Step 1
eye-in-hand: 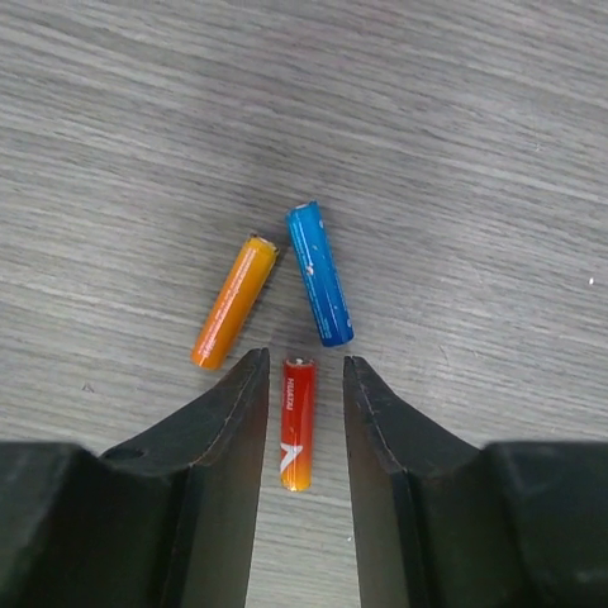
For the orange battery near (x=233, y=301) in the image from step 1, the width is 1.0 centimeters.
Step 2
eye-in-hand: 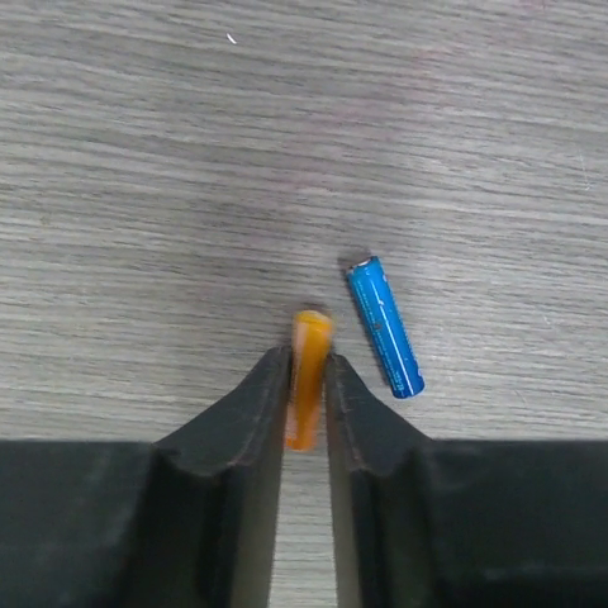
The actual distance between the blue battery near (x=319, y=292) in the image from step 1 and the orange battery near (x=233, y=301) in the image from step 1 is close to 2.5 centimeters.
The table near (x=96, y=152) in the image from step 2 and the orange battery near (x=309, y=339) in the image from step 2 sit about 7.9 centimeters from each other.
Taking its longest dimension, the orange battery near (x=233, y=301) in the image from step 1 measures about 4.2 centimeters.
